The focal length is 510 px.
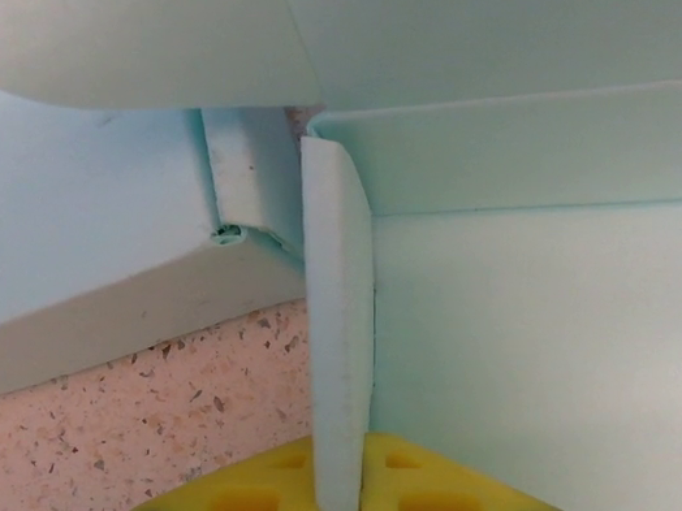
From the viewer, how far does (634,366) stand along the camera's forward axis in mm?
93

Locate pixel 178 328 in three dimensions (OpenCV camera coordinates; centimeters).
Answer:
(-3.5, 1.6, 11.0)

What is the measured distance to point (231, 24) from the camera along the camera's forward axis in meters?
0.059

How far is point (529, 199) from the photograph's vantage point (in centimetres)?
9.9

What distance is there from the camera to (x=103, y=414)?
0.122 m

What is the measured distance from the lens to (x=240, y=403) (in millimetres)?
113

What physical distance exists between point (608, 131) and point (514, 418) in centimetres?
5.4

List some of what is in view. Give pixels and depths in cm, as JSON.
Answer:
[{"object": "box", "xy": [548, 355], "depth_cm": 9.7}]

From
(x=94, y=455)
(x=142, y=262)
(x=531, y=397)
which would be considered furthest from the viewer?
(x=94, y=455)

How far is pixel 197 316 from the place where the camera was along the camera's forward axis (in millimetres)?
105

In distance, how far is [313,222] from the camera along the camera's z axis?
0.072m

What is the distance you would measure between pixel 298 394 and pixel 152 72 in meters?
0.073

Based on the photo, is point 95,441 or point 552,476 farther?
point 95,441

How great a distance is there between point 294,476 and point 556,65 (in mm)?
67

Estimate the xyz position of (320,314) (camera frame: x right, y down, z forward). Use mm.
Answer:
(-3, 8, 69)

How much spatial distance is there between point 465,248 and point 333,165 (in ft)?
0.139

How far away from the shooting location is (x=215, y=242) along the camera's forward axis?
2.91 inches
